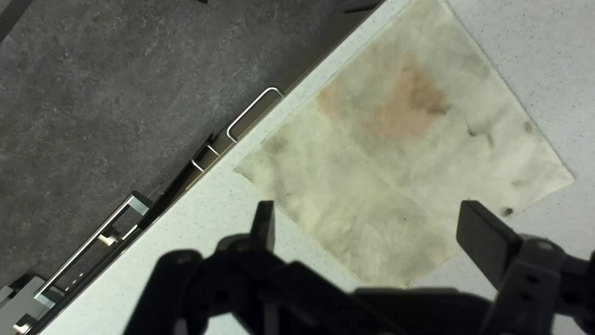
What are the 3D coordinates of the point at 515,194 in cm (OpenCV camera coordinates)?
(27.1, 3.3, 42.7)

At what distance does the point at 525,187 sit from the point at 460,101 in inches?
5.71

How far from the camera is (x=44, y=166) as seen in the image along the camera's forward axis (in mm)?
1387

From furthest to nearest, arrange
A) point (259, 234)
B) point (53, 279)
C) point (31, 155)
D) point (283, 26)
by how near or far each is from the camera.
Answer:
point (31, 155) → point (283, 26) → point (53, 279) → point (259, 234)

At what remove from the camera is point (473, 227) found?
0.477 ft

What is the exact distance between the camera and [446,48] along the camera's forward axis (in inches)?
14.15

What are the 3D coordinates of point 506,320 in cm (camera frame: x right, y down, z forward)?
(4.5, 3.3, 7.4)

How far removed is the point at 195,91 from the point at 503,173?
1114 millimetres

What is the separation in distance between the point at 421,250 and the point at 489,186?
0.120 meters

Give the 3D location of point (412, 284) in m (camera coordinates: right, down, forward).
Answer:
(0.163, 0.168, 0.489)

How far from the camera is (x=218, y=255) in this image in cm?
11.8

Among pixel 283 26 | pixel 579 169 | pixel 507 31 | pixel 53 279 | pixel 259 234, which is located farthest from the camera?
pixel 283 26

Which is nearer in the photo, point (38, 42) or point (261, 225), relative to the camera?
point (261, 225)

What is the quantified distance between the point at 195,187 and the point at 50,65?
1.167 m

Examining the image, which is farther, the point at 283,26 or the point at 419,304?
the point at 283,26

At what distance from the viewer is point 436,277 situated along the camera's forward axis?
483 mm

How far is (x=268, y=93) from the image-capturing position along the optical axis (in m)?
0.536

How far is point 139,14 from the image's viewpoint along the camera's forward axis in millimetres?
1167

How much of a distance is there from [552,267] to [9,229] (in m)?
1.958

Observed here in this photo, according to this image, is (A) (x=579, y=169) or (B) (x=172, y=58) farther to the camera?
(B) (x=172, y=58)

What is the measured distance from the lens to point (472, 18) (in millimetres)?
348

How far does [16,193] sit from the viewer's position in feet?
4.697

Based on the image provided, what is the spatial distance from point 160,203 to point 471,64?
2.013 feet
